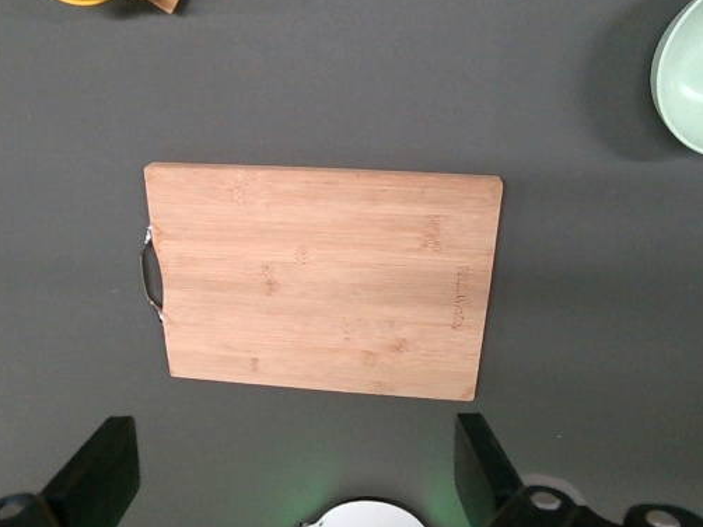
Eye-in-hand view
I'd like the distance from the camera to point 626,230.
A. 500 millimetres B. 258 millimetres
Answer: A.
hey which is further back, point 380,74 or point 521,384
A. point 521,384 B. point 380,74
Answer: A.
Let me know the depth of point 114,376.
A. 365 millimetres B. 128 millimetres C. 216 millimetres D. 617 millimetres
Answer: D.
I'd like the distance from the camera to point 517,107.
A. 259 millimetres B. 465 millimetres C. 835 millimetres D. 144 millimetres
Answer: B.
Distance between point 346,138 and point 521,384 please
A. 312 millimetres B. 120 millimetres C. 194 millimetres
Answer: A.
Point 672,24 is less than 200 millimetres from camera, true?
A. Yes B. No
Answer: B.
